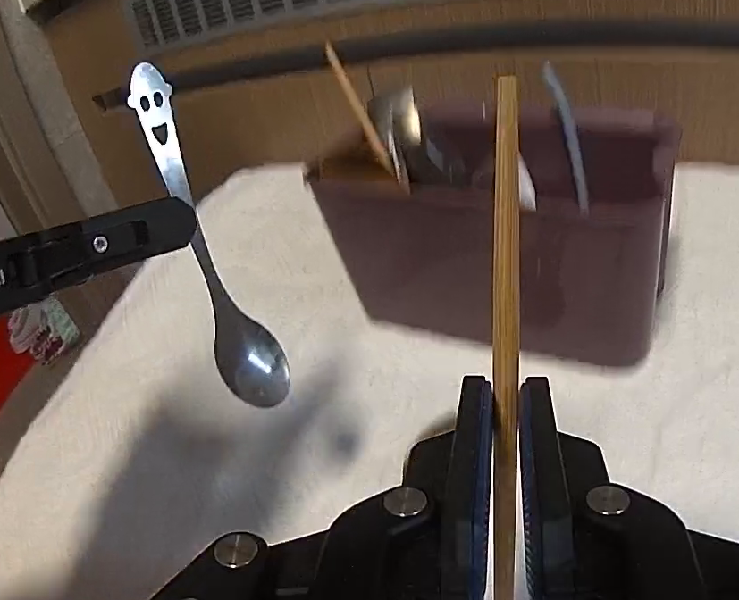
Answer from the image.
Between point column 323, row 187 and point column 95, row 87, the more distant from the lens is point column 95, row 87.
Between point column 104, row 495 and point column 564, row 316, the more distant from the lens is point column 104, row 495.
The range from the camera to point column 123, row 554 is 26.7 centimeters.
